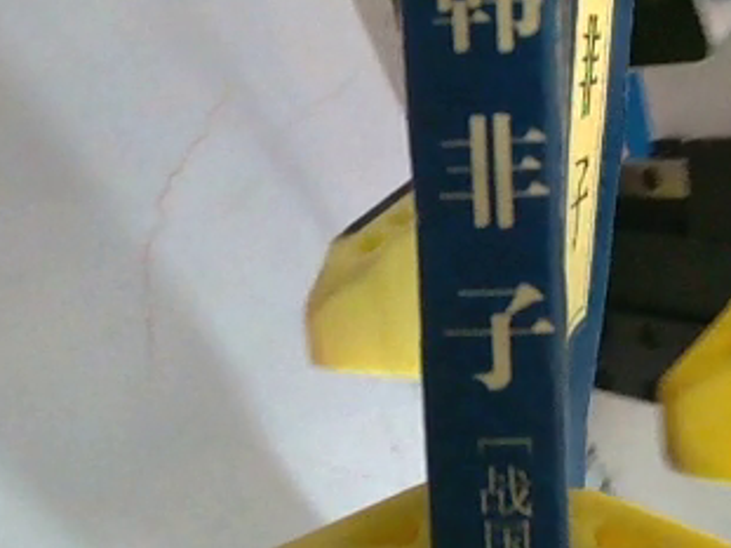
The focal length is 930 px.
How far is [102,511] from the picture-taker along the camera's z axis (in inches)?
14.94

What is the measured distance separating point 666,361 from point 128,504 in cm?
24.5

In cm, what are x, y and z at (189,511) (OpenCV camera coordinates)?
(-7.2, 9.9, 41.1)

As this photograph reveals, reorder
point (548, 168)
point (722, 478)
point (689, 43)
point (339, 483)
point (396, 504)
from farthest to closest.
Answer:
1. point (339, 483)
2. point (689, 43)
3. point (722, 478)
4. point (396, 504)
5. point (548, 168)

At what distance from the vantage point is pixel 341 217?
57.2 centimetres

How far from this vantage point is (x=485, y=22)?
0.05 metres

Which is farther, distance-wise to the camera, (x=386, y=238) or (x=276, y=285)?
(x=276, y=285)

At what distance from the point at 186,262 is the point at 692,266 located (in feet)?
0.95

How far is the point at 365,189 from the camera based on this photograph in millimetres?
605

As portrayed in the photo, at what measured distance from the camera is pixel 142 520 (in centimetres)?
39.2

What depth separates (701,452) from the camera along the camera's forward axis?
0.421 feet

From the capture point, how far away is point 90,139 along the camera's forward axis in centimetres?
43.3

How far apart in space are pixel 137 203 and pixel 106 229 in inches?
1.00

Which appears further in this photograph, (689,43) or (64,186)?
(64,186)

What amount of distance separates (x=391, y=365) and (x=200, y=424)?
0.746ft

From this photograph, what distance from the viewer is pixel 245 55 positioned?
1.801 feet

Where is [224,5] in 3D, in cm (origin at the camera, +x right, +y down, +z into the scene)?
(-8.2, -15.8, 54.7)

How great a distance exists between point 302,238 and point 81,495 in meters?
0.20

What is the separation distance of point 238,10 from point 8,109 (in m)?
0.19

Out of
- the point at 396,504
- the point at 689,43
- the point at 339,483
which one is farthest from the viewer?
the point at 339,483

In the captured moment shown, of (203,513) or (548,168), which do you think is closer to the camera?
(548,168)

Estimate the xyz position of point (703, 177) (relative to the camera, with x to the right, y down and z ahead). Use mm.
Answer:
(80, -23, 209)

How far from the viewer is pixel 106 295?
414mm
